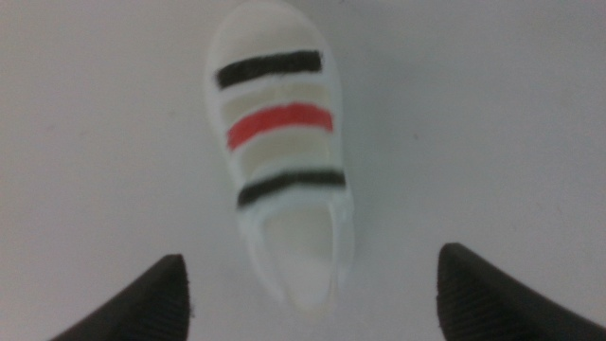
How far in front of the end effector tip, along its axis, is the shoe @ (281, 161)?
approximately 5 cm
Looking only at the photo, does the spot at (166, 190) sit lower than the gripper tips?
no
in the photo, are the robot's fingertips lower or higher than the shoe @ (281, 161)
lower
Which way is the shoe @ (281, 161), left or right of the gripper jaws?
left
